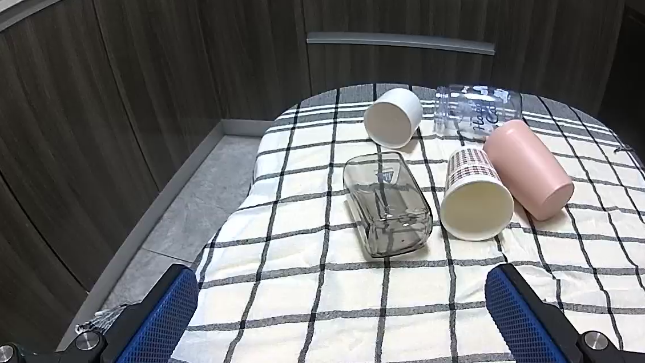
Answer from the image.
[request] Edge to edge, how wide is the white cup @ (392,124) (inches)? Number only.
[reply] 3
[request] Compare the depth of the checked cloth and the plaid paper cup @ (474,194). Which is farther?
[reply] plaid paper cup
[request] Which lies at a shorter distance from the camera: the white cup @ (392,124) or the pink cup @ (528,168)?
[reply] pink cup
